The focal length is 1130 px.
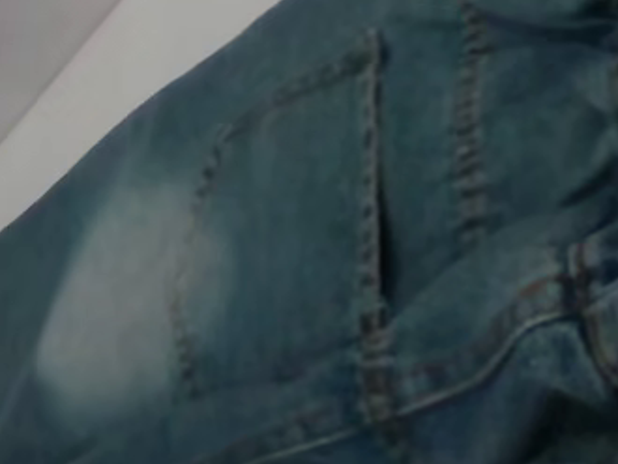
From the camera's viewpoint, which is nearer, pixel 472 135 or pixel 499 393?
pixel 499 393

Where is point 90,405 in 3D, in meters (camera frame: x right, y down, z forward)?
(-0.093, 0.073, 0.487)

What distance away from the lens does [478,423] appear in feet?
0.85

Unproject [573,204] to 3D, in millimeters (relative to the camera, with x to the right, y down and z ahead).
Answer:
(65, -7, 279)

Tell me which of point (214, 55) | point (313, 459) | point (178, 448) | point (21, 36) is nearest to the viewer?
point (313, 459)

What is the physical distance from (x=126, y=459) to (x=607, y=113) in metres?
0.21

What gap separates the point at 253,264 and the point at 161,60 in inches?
6.64

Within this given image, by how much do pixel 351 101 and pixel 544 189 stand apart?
0.10m

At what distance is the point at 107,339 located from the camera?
0.49 meters

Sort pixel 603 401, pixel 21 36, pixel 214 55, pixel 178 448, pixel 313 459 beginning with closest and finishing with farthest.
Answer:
pixel 603 401
pixel 313 459
pixel 178 448
pixel 214 55
pixel 21 36

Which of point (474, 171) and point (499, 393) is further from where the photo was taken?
point (474, 171)

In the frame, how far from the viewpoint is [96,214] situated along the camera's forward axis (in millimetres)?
527

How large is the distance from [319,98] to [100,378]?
0.17 meters

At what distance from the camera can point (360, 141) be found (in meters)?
0.37

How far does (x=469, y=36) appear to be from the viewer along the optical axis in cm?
33.4

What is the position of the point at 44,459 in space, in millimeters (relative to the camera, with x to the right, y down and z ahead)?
(-117, 100, 507)

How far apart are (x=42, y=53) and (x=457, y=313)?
0.43 meters

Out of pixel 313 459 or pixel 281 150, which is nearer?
pixel 313 459

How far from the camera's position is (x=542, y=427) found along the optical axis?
0.26 meters

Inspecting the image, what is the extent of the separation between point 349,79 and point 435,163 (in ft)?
0.20

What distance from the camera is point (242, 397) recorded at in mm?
338

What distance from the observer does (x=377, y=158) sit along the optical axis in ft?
1.18

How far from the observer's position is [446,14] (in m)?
0.34
